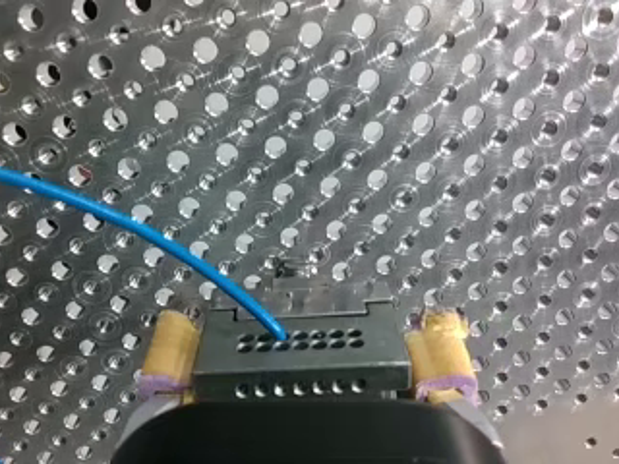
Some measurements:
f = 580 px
Q1. Depth-wise, which is further back, the spot at pixel (x=527, y=368) or the spot at pixel (x=161, y=153)?
A1. The spot at pixel (x=527, y=368), it's more distant.

Q2. Next, the distance between the spot at pixel (x=10, y=149) and the spot at pixel (x=66, y=207). (in mm) Roughly is fine.
A2. I get 30 millimetres.

Q3. Looking at this photo, is the spot at pixel (x=49, y=445) or the spot at pixel (x=10, y=149) farther from where the picture was taken?
A3. I'd go with the spot at pixel (x=49, y=445).

Q4. What distance separates the spot at pixel (x=602, y=155) from the camera in mm? Roughly is fine.
A4. Maybe 242 millimetres.

Q5. Checking: how far is the spot at pixel (x=66, y=207) from my camera right now in mm? Roughly is fine.
A5. Around 236 millimetres.

